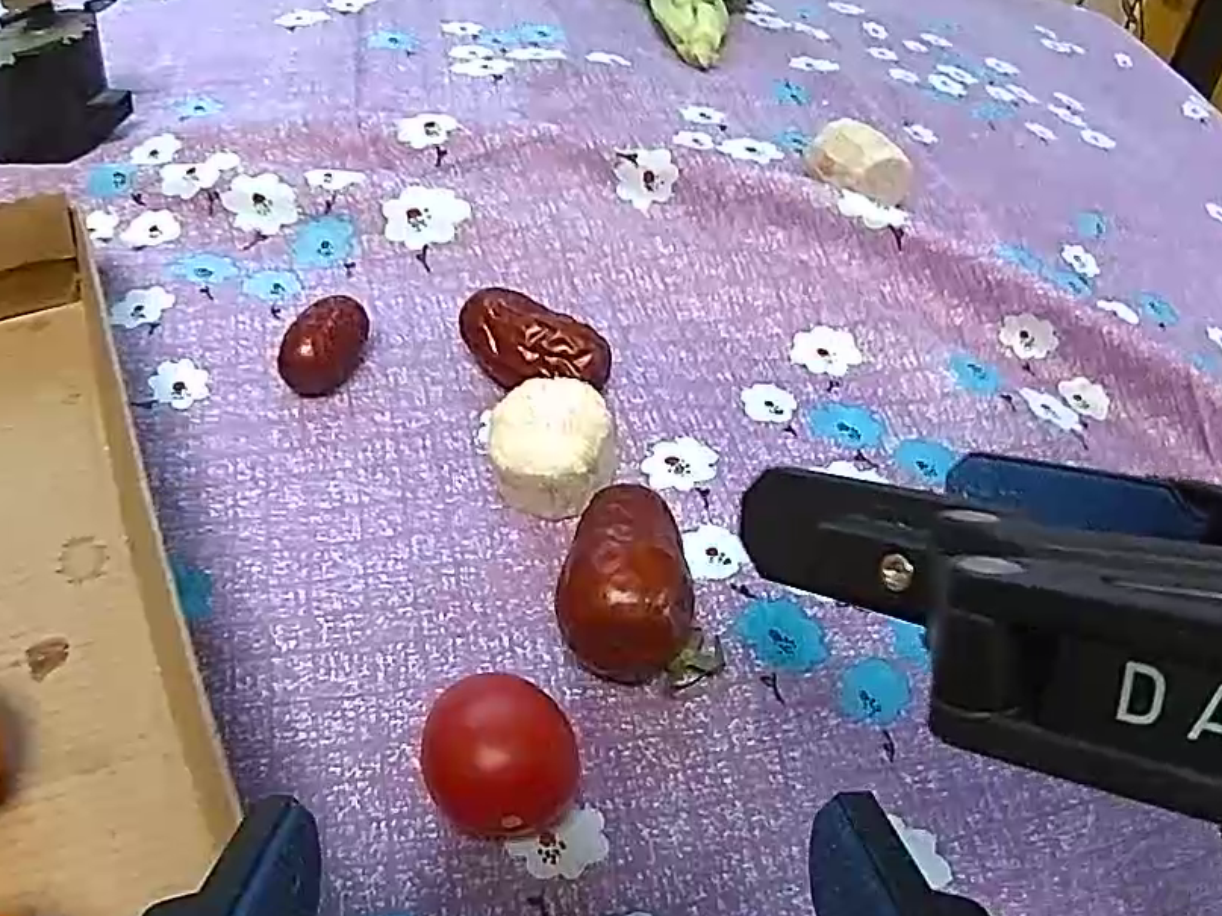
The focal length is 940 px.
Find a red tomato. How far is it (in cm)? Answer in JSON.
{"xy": [500, 756], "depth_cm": 16.6}
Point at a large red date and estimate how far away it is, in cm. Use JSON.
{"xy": [626, 582], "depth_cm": 18.9}
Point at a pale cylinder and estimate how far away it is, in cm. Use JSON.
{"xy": [860, 158], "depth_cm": 31.7}
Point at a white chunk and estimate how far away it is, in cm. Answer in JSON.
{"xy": [553, 448], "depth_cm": 21.5}
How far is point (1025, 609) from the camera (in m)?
0.081
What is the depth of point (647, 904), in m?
0.174
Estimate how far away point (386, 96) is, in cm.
35.6
